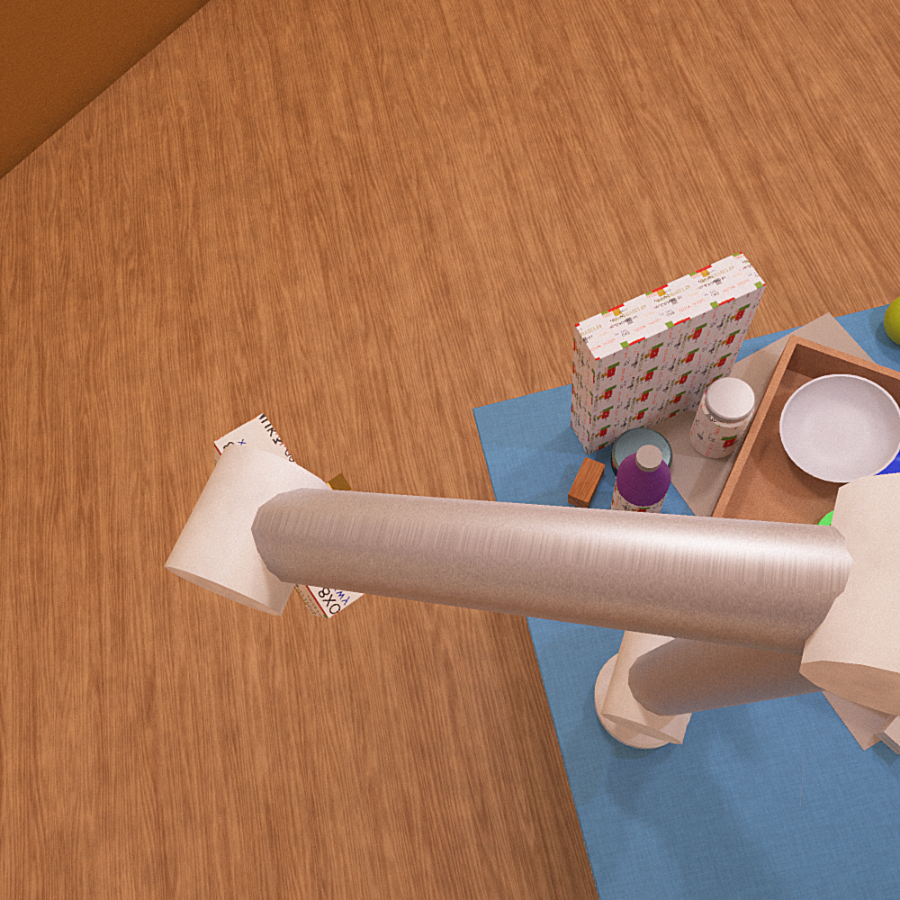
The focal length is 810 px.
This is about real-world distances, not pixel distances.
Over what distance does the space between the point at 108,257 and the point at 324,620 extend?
129.0cm

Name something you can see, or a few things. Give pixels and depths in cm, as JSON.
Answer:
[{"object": "jar", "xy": [722, 417], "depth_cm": 105.5}, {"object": "box", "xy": [660, 350], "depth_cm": 98.7}]

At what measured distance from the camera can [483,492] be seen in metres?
1.93

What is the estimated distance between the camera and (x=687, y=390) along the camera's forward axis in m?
1.14

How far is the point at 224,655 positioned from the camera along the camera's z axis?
1.84 meters

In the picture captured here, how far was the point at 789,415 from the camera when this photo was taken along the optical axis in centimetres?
112.3

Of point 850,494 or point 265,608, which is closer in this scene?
point 850,494

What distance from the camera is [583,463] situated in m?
1.16

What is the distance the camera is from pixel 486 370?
2.06m

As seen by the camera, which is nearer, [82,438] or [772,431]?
[772,431]

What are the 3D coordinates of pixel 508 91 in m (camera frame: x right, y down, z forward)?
(0.177, -1.078, 2.426)

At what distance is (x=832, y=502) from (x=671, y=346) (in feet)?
1.16

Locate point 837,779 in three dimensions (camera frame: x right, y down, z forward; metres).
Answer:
(0.474, 0.404, 0.988)

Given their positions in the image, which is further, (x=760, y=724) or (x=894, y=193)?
(x=894, y=193)

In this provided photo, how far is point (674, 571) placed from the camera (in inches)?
17.29

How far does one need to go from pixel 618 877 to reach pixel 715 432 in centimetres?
57.3

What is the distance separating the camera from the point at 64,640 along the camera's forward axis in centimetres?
190.3

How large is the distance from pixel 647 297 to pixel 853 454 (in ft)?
1.29
